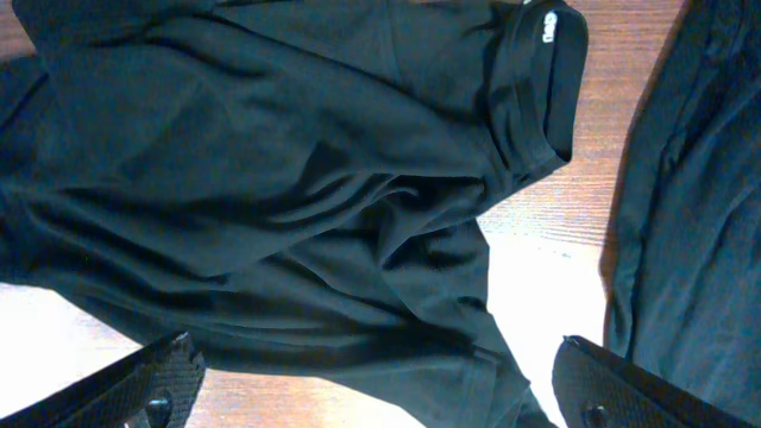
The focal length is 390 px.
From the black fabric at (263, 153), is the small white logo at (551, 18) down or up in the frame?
up
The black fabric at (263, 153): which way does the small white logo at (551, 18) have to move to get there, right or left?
left
